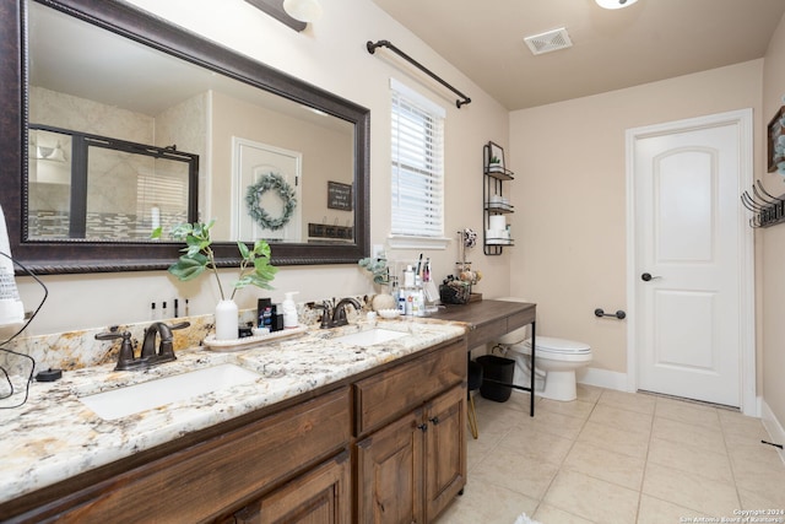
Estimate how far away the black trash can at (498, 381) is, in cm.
307.6
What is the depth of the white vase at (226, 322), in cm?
138.0
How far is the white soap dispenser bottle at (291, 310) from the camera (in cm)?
162.1
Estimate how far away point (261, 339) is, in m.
1.38
